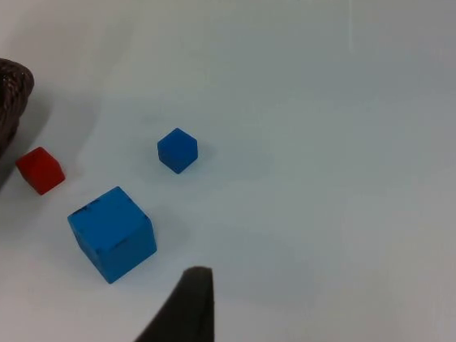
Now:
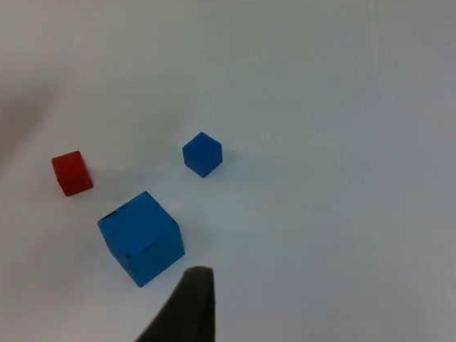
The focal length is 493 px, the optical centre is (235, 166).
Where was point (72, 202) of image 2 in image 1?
[42, 198]
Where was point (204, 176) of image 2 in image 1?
[178, 172]
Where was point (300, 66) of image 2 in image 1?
[278, 63]
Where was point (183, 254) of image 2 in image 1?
[155, 250]
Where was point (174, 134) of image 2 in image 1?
[148, 129]
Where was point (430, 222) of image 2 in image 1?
[403, 221]
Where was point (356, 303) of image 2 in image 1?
[329, 301]
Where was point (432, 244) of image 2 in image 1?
[404, 242]
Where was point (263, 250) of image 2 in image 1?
[237, 247]
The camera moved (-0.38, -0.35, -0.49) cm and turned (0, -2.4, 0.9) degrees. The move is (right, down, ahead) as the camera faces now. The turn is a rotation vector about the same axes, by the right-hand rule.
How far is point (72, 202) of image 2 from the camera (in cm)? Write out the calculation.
Match in image 1: (42, 198)
Lens distortion: small
Without the rotation = (42, 198) rotated by (0, 2.4, -0.9) degrees = (66, 200)
Shift in x = 66 - 72 = -6 px, too small to triangulate
Depth by eye ~ 48.7 cm
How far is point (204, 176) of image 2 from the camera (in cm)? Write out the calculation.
Match in image 1: (178, 172)
Lens distortion: small
Without the rotation = (178, 172) rotated by (0, 2.4, -0.9) degrees = (199, 173)
Shift in x = 199 - 204 = -5 px, too small to triangulate
Depth by eye ~ 50.0 cm
